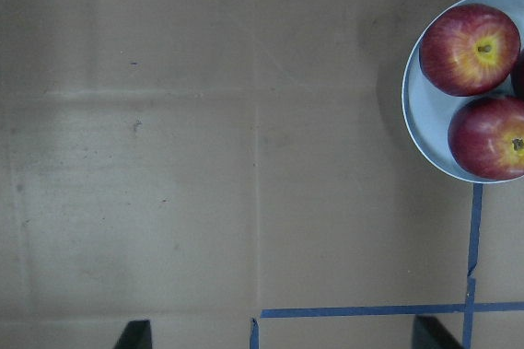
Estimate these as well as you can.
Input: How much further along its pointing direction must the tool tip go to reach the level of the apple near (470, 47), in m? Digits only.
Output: 0.211
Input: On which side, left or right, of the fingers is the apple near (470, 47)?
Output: right
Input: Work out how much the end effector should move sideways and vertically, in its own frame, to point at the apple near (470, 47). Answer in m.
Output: right by 0.170, up by 0.143
